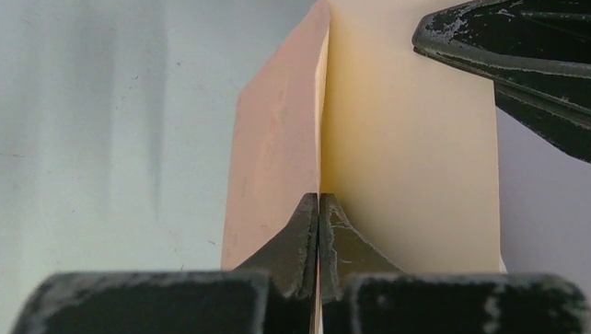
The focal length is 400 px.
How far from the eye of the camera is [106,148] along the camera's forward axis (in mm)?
369

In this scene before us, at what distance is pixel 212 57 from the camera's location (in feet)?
1.634

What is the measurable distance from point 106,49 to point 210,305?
17.57 inches

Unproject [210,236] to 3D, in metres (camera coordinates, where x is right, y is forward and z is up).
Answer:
(-0.080, 0.387, -0.066)

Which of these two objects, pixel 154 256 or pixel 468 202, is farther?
pixel 154 256

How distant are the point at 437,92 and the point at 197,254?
0.301 m

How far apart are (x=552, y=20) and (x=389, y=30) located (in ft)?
0.169

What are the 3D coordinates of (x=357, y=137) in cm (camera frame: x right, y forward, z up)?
(2.1, 13.3, 1.0)

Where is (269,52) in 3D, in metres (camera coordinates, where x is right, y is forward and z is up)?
(-0.037, 0.569, 0.164)

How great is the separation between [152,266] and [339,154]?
26.3 cm

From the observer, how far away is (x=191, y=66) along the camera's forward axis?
0.472 m

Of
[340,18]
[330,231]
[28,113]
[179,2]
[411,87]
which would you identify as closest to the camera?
[330,231]

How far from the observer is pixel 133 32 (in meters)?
0.446

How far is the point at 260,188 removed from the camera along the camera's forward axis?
0.171m

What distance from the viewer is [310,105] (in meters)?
0.144

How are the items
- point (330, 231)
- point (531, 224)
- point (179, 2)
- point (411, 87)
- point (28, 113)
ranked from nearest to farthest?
point (330, 231), point (411, 87), point (28, 113), point (179, 2), point (531, 224)

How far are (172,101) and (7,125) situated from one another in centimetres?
14.6

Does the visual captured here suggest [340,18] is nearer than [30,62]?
Yes

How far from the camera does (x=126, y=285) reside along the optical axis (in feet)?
0.115

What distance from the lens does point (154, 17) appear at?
1.553ft

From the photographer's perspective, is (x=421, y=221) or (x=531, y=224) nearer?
(x=421, y=221)

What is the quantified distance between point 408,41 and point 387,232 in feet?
0.211

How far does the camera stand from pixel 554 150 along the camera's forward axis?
700 millimetres
